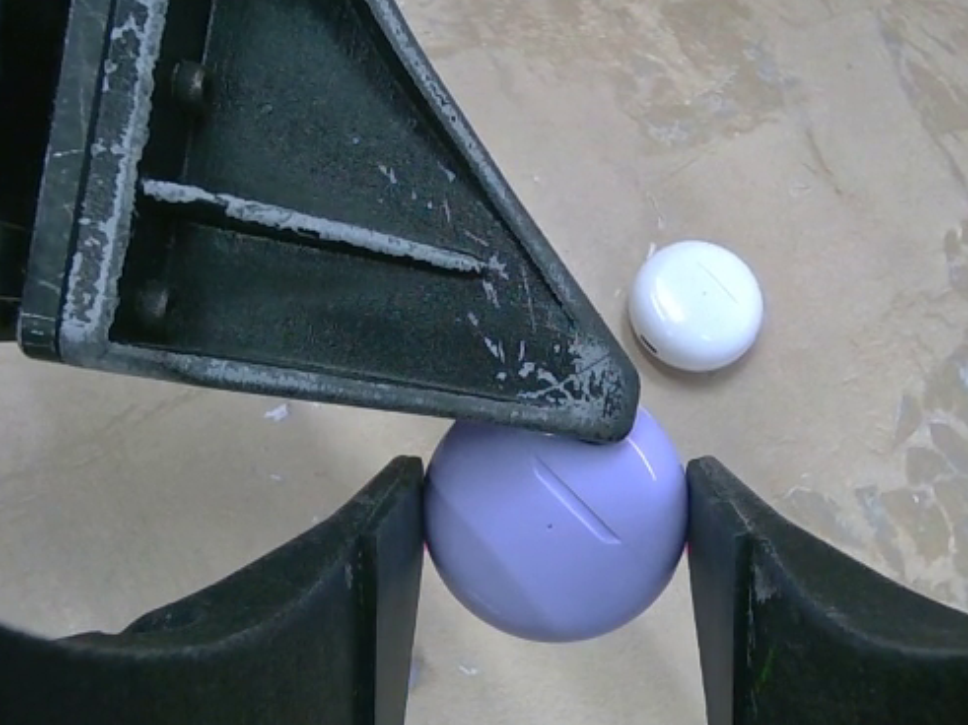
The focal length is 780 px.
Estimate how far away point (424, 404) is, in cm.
11.7
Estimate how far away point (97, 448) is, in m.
0.256
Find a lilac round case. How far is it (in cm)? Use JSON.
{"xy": [556, 536], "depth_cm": 13.2}
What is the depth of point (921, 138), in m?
0.340
